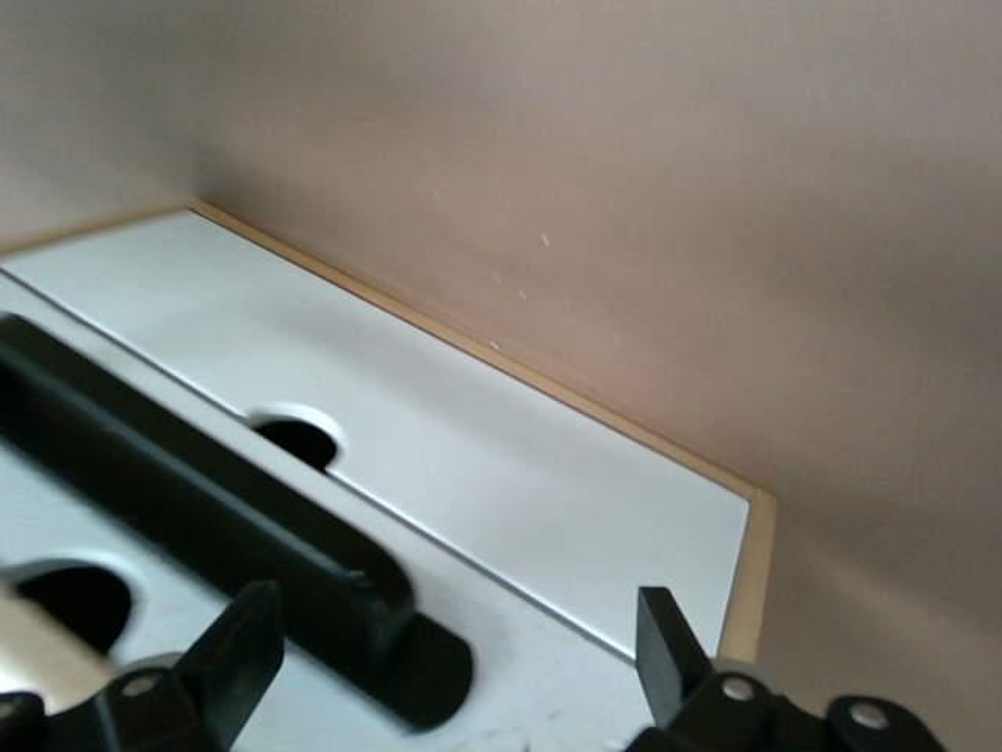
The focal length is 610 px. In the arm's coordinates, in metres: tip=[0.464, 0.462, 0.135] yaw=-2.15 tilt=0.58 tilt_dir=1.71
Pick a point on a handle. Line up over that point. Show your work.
Handle: pixel (204, 486)
Spot straight below the gripper: (612, 383)
Gap right in the image: about -0.072 m
Gap up in the image: about 0.026 m (measured in the arm's xy plane; from this camera angle, the point appears below the landing spot)
Image right, in the arm's axes = (cos(yaw), sin(yaw)) = (cos(-2.15), sin(-2.15)) = (-0.547, -0.837)
Image up, in the arm's axes = (-sin(yaw), cos(yaw)) = (0.837, -0.547)
Move = gap right * image right + gap up * image up = -0.072 * (-0.547, -0.837) + 0.026 * (0.837, -0.547) = (0.061, 0.046) m
New position = tip + move = (0.464, 0.462) + (0.061, 0.046) = (0.525, 0.508) m
Length of the move = sqrt(0.061^2 + 0.046^2) = 0.076 m
Already lined up (within 0.02 m)? 0.076 >= 0.02, so no
